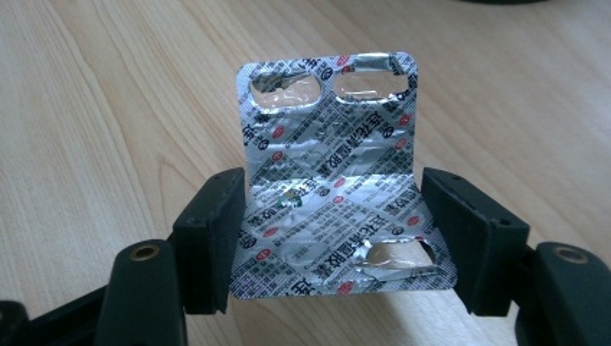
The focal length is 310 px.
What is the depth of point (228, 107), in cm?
16.4
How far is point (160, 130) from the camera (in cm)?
16.1
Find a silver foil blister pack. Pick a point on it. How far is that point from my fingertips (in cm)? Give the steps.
Where the fingertips would meet: pixel (329, 190), depth ≈ 11.2 cm
Silver foil blister pack: pixel (340, 237), depth ≈ 8.7 cm
Forward = object depth - fingertip depth = 8.7 - 11.2 = -2.5 cm
Right of the fingertips ≈ 0.1 cm
Down from the fingertips ≈ 1.1 cm
Total distance = sqrt(forward^2 + right^2 + down^2) = sqrt((-2.5)^2 + 0.1^2 + 1.1^2) = 2.7 cm
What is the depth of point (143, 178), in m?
0.151
